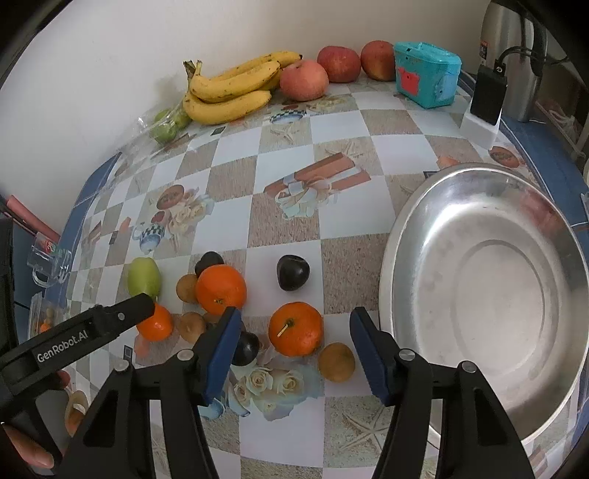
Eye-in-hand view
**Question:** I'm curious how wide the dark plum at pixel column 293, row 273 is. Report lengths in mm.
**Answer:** 24mm

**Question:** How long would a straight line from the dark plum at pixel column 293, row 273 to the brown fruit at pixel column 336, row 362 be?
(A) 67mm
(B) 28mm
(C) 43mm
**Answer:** (A) 67mm

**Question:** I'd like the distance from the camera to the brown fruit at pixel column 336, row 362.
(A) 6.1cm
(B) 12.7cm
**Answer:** (B) 12.7cm

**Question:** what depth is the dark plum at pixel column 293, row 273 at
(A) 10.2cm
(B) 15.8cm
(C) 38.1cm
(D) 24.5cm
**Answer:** (B) 15.8cm

